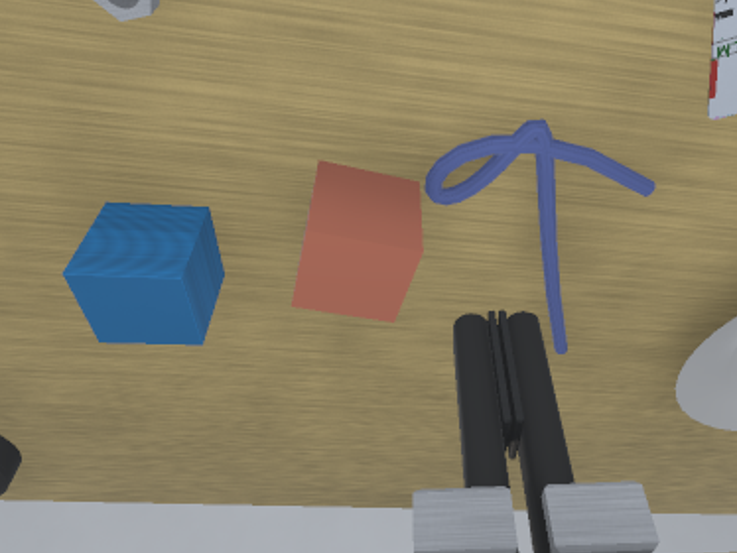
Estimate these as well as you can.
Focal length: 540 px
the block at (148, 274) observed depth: 18.5 centimeters.
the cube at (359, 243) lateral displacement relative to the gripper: Left: 3.9 centimeters.
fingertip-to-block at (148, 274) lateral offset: Left: 11.2 centimeters.
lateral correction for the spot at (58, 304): Left.
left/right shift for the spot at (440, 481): Left: 0.5 centimeters.
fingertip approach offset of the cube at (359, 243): 4.0 centimeters.
